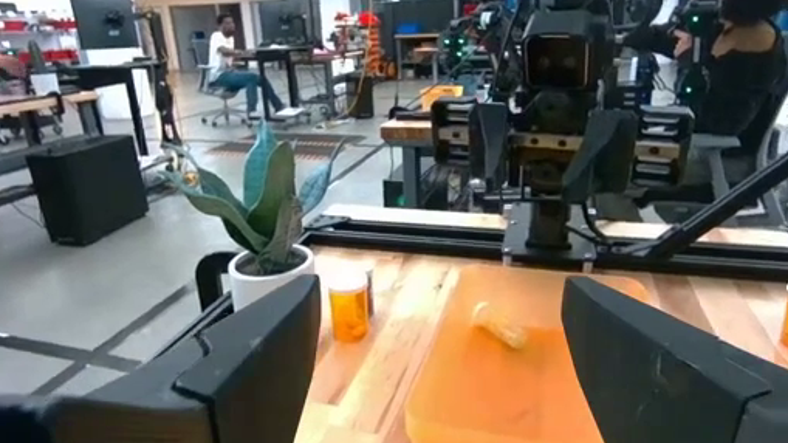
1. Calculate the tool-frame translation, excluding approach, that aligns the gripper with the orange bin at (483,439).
right: 4.3 centimetres, down: 20.7 centimetres
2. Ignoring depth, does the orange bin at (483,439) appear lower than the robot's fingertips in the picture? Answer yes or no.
yes
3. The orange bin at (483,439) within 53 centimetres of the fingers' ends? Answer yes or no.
yes
